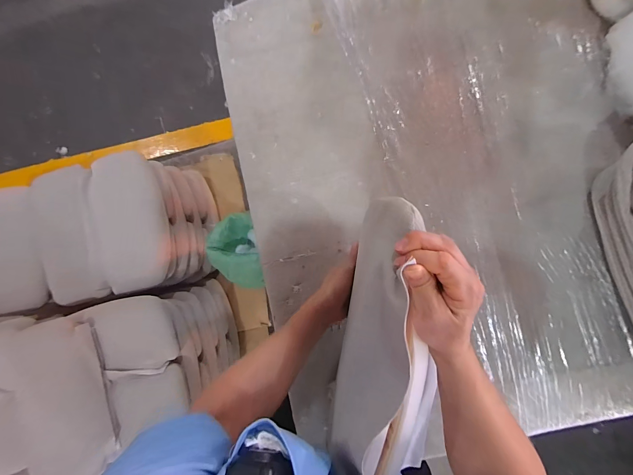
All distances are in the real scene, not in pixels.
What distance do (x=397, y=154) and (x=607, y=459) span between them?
4.707 feet

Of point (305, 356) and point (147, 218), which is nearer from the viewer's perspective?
point (305, 356)

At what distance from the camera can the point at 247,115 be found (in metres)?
0.63

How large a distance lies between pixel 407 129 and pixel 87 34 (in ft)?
6.10

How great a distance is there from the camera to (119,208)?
0.95 m

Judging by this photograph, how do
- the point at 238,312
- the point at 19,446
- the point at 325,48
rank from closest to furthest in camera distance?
the point at 325,48 < the point at 19,446 < the point at 238,312

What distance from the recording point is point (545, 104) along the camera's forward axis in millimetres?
584

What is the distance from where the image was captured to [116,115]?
1.50m

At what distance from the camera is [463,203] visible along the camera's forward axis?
0.57 m

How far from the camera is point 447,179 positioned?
0.58m

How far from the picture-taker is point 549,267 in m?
0.55

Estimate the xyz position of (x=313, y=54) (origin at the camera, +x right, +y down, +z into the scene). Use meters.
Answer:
(-0.007, -0.387, 0.632)

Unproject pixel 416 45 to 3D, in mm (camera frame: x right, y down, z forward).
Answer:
(204, -390, 608)

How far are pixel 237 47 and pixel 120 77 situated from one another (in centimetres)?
116.4

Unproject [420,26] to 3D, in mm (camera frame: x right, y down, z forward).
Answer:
(213, -432, 611)

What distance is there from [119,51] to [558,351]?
6.622 ft

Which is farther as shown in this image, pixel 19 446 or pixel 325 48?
pixel 19 446

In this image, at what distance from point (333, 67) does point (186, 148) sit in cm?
111.9

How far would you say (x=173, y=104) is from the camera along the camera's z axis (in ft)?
4.96

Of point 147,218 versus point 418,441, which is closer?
point 418,441

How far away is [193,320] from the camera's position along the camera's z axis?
0.97 metres

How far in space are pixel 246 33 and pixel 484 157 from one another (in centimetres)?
57.1

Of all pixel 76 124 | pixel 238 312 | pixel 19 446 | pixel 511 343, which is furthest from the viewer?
pixel 76 124
